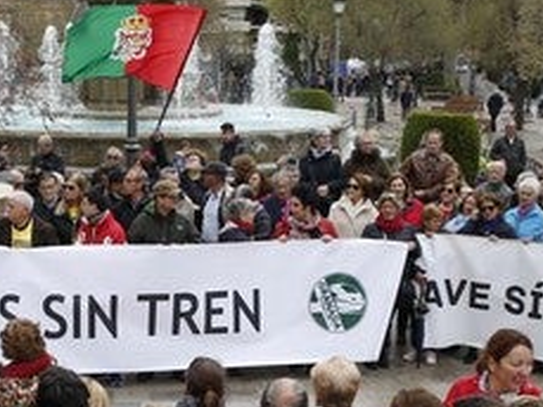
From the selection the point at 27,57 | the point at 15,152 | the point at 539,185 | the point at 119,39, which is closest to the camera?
the point at 539,185

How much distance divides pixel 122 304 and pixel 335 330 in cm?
182

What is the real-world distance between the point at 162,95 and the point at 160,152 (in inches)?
397

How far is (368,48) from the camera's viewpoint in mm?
42036

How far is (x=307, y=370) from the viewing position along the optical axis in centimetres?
941

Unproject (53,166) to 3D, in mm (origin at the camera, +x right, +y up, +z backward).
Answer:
(-2567, 438, -12614)

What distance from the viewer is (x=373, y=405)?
8729 millimetres

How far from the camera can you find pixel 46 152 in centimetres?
1242

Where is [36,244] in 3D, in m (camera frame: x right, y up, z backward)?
(-1.94, -0.34, -8.83)

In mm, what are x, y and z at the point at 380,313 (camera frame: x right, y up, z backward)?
(911, -934, -9263)

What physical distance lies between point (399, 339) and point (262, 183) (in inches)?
79.3

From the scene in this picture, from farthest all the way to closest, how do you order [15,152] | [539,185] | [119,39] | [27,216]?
[15,152] > [119,39] > [539,185] > [27,216]

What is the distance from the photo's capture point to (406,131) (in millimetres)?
20107

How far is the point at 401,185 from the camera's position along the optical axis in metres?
10.1

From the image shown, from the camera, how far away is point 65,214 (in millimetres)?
9638

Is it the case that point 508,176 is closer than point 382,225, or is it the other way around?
point 382,225

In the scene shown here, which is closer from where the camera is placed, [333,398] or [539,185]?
[333,398]

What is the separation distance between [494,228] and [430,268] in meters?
0.69

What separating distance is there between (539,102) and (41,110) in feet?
102

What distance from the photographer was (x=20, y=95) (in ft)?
71.3

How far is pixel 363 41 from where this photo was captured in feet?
138

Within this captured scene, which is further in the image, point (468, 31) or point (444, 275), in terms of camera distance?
point (468, 31)

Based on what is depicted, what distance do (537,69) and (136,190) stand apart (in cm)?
2531
